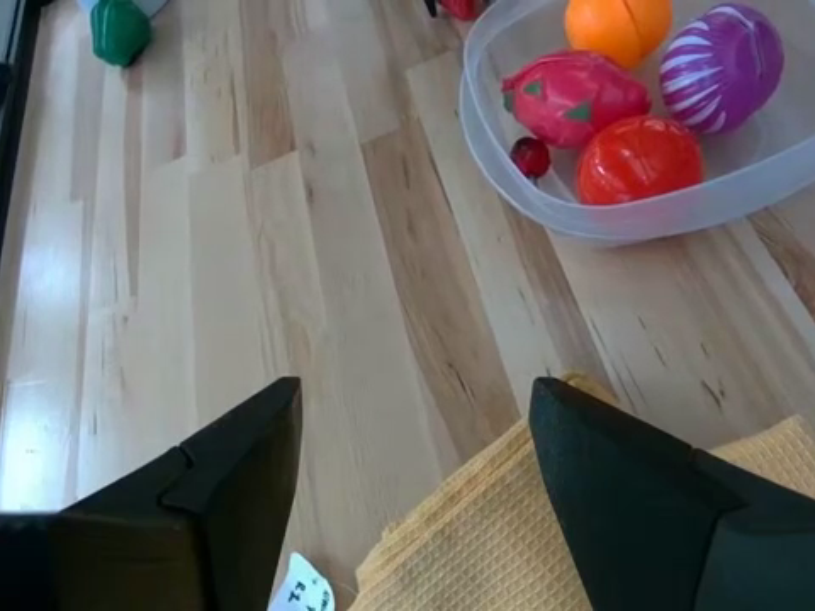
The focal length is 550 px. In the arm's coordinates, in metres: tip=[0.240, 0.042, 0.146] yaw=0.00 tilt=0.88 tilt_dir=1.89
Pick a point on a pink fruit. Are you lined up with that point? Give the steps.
Pink fruit: pixel (569, 92)
Going straight down, the gripper lands at: (517, 495)
Gap right in the picture ≈ 0.049 m
Gap up in the picture ≈ 0.191 m
Picture right, in the arm's axes = (cos(yaw), sin(yaw)) = (cos(0.00), sin(0.00)) = (1.000, 0.000)
Picture up, in the arm's axes = (-sin(yaw), cos(yaw)) = (0.000, 1.000)
Move = gap right * picture right + gap up * picture up = 0.049 * (1.000, 0.000) + 0.191 * (0.000, 1.000) = (0.049, 0.191) m
New position = tip + move = (0.240, 0.042) + (0.049, 0.191) = (0.289, 0.233) m
Distance to move = sqrt(0.049^2 + 0.191^2) = 0.197 m
Lined up (within 0.02 m)? 0.197 >= 0.02, so no
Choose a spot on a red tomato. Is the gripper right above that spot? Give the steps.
Red tomato: pixel (640, 156)
Going straight down, the gripper lands at: (517, 495)
Gap right in the picture ≈ 0.073 m
Gap up in the picture ≈ 0.144 m
Picture right, in the arm's axes = (cos(yaw), sin(yaw)) = (cos(0.00), sin(0.00)) = (1.000, 0.000)
Picture up, in the arm's axes = (-sin(yaw), cos(yaw)) = (0.000, 1.000)
Move = gap right * picture right + gap up * picture up = 0.073 * (1.000, 0.000) + 0.144 * (0.000, 1.000) = (0.073, 0.144) m
New position = tip + move = (0.240, 0.042) + (0.073, 0.144) = (0.313, 0.186) m
Distance to move = sqrt(0.073^2 + 0.144^2) = 0.161 m
Lined up (within 0.02 m)? 0.161 >= 0.02, so no
